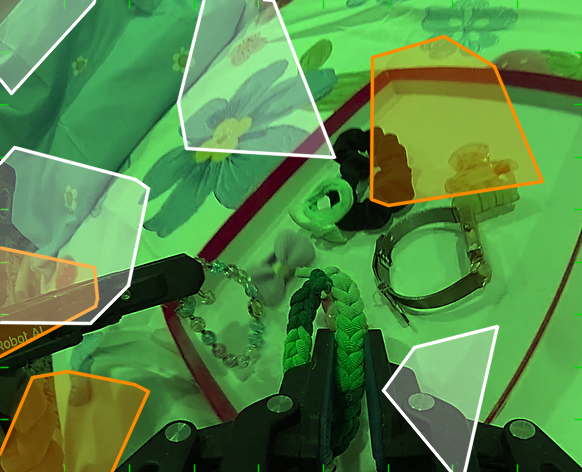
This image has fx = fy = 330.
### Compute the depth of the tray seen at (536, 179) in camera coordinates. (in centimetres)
15.3

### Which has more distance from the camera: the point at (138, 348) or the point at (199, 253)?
point at (199, 253)

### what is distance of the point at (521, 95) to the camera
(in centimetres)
18.9

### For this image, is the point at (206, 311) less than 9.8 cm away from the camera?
No.

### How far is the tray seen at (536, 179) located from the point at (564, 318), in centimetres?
8.9

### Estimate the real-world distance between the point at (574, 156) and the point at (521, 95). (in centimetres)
7.3

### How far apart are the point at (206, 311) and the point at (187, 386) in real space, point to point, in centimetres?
6.2

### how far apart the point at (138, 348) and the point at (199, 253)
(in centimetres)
8.5

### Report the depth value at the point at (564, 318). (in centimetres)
10.5

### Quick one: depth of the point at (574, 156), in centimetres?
14.4

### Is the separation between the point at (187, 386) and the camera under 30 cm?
Yes.

